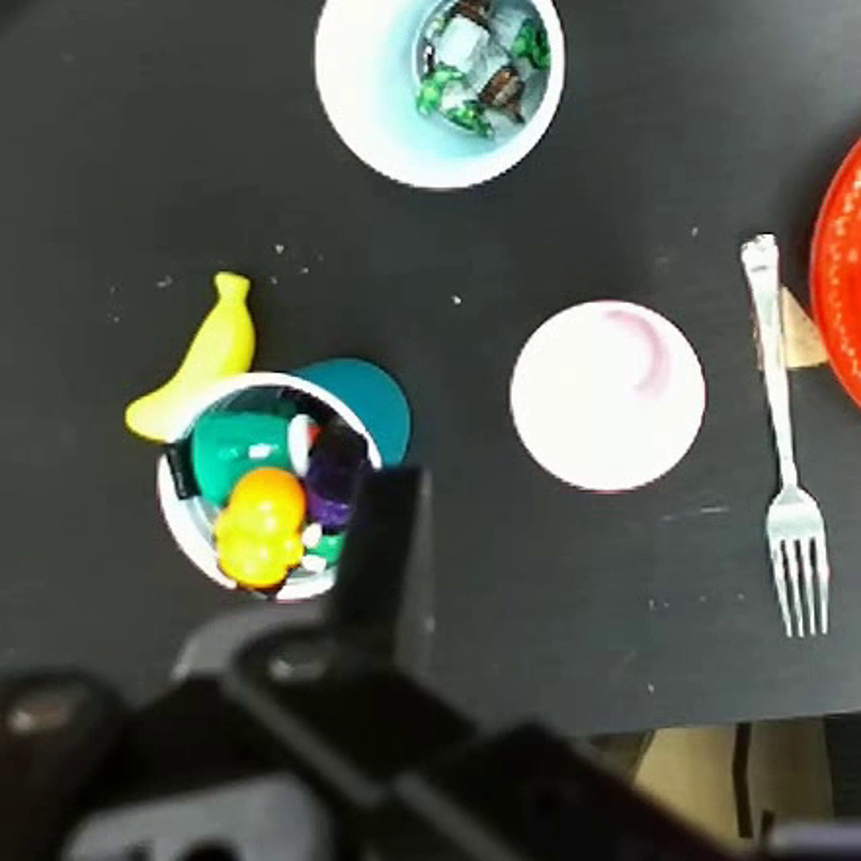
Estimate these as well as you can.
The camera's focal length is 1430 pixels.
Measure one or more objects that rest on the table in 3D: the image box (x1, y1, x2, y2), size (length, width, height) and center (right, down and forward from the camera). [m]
- pink lid: [512, 301, 705, 492]; [0.078, 0.069, 0.101]; [0.080, -0.021, 0.633] m

